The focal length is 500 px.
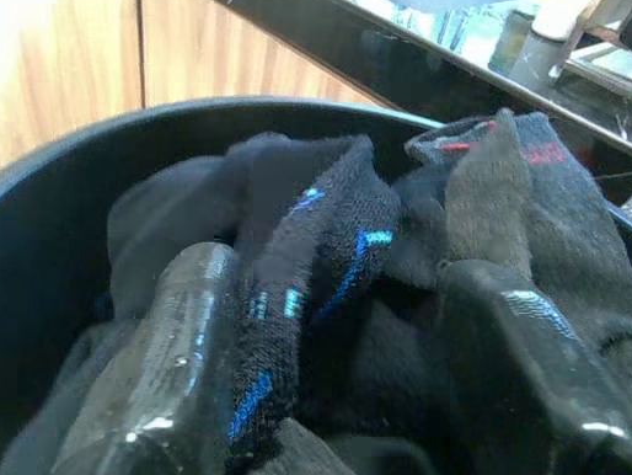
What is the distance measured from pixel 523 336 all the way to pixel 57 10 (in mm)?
1101

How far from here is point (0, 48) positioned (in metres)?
0.900

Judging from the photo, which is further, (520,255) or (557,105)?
(557,105)

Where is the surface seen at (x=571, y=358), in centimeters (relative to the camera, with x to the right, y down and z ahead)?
(3.4, 1.6, 6.7)

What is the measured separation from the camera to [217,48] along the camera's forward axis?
91.9 cm

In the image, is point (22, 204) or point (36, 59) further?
point (36, 59)

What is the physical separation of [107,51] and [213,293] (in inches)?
44.33

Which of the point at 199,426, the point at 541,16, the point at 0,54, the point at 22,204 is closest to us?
the point at 199,426

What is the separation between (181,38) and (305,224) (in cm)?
100.0

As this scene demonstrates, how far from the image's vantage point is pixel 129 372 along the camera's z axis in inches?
2.43

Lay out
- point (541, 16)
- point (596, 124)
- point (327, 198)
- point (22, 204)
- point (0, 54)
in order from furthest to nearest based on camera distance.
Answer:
point (0, 54), point (541, 16), point (596, 124), point (22, 204), point (327, 198)

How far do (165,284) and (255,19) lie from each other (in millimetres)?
830

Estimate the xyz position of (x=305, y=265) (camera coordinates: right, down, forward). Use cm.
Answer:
(-0.2, 0.5, 10.1)

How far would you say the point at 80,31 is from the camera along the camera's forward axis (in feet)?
3.198

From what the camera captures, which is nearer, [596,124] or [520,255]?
[520,255]

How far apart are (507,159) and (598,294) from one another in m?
0.041

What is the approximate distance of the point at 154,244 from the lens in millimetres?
157

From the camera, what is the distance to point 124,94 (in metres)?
1.118

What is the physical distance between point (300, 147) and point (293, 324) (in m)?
0.071

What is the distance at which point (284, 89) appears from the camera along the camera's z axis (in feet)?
2.754

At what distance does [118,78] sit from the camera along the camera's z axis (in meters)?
1.085

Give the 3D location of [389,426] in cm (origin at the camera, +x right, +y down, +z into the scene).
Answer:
(1.7, 4.5, 12.0)

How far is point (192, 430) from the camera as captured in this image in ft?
0.195
